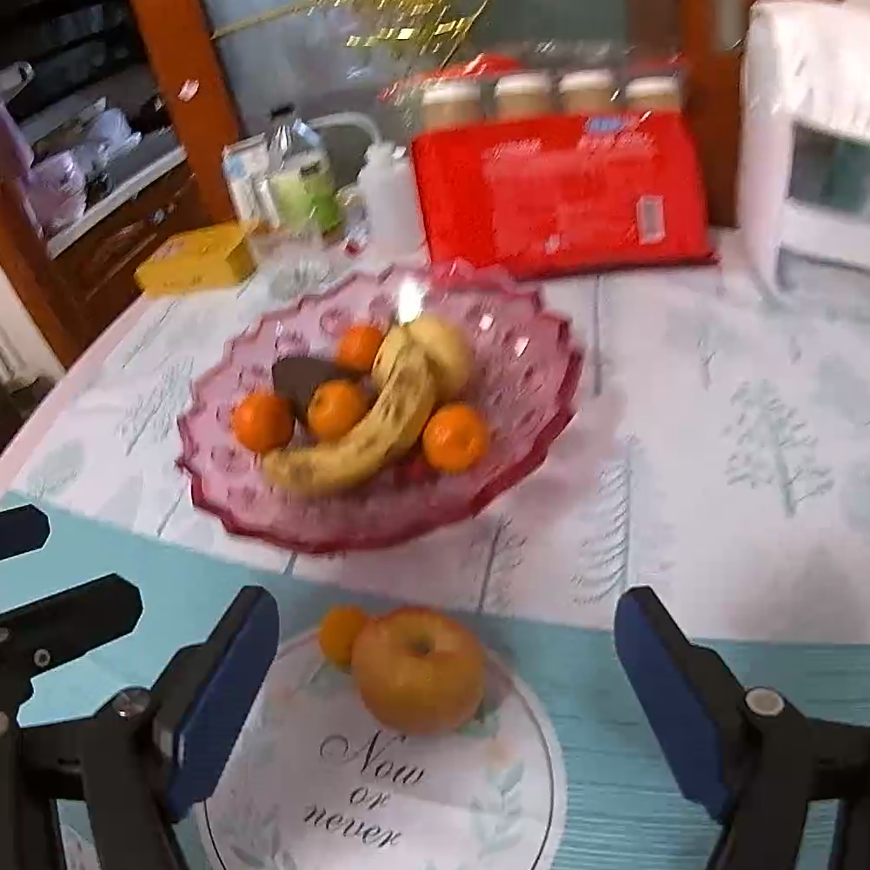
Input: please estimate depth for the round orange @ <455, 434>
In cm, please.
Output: About 31.6 cm.
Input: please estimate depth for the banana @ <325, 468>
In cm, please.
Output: About 31.6 cm.
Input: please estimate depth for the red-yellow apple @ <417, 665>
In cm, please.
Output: About 21.9 cm.
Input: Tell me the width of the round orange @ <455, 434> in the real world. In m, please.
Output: Just about 0.042 m.
